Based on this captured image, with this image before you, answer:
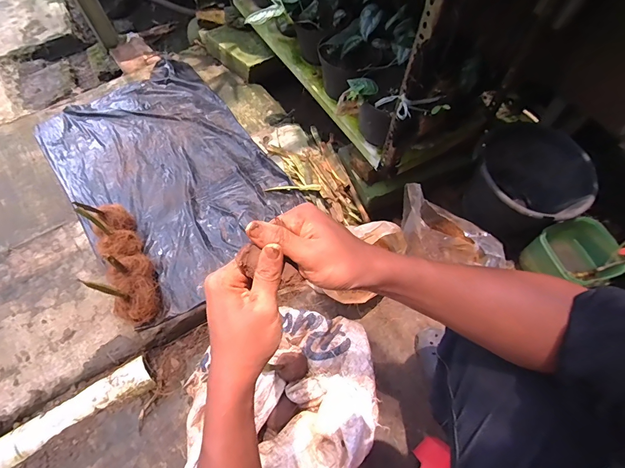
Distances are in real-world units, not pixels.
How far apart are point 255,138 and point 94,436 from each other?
3.059 ft

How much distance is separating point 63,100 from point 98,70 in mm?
182

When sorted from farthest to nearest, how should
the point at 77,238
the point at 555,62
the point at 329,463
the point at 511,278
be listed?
the point at 77,238 → the point at 555,62 → the point at 329,463 → the point at 511,278

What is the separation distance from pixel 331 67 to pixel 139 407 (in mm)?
995

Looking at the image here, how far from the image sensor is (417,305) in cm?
35.8

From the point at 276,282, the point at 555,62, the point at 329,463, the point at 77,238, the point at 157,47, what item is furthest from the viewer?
the point at 157,47

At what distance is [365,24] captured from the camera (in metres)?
0.967

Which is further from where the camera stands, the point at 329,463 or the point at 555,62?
the point at 555,62

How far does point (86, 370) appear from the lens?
858mm

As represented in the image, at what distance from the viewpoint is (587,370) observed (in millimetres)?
291

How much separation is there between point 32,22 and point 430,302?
2028 mm

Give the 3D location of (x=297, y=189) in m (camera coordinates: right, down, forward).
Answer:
(-0.044, -0.136, 1.054)

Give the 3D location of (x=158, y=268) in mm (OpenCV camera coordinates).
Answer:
(-425, 94, 959)

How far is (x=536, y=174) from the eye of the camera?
953 mm

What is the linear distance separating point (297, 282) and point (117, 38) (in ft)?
5.141

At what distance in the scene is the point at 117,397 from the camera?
84.0 cm

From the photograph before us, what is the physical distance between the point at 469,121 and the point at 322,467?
91.5 cm

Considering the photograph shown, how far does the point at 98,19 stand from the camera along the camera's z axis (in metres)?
1.317

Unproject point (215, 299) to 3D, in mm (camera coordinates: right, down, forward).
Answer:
(-85, 58, 304)

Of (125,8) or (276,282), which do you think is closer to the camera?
(276,282)

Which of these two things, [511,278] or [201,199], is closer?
[511,278]

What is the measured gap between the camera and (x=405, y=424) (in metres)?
0.781

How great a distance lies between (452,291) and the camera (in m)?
0.350
